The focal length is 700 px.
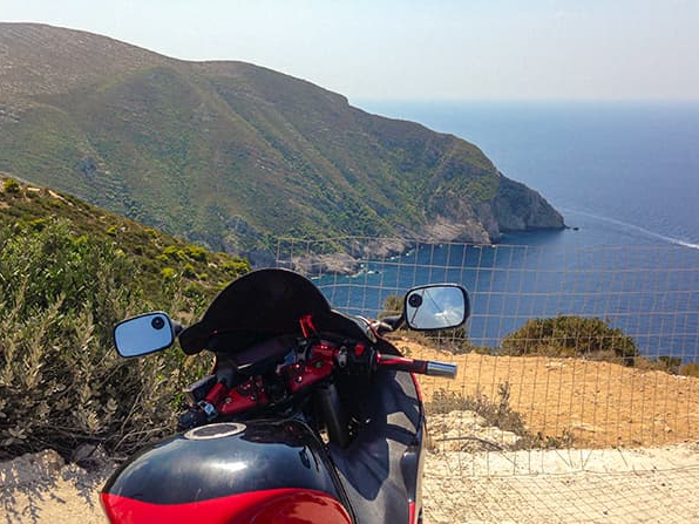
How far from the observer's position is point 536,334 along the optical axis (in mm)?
12647

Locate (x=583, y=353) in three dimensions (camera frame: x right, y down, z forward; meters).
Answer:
(3.93, 1.54, 11.84)

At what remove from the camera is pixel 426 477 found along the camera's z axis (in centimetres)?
514

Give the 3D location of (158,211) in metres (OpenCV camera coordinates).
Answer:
(-21.18, -5.60, 76.89)

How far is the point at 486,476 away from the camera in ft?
17.2

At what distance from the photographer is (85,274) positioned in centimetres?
500

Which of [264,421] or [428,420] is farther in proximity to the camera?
[428,420]

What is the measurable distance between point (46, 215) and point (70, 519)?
27.9 m

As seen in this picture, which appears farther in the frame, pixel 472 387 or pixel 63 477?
pixel 472 387

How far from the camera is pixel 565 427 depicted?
25.6ft

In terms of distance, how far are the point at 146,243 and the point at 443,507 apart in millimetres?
29808

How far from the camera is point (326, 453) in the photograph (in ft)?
5.94

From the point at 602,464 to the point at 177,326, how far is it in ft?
13.9

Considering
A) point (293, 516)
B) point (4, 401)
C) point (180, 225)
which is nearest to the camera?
point (293, 516)

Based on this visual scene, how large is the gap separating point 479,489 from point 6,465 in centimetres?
311

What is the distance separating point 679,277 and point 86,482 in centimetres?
663

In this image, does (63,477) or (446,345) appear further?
(446,345)

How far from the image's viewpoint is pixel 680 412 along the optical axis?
8.68m

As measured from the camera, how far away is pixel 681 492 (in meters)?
5.19

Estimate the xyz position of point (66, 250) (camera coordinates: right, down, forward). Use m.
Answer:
(-2.20, -0.09, 5.35)

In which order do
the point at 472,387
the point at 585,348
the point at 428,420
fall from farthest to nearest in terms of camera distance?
the point at 585,348
the point at 472,387
the point at 428,420

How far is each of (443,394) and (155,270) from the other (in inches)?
742

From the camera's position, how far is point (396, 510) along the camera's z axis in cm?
190
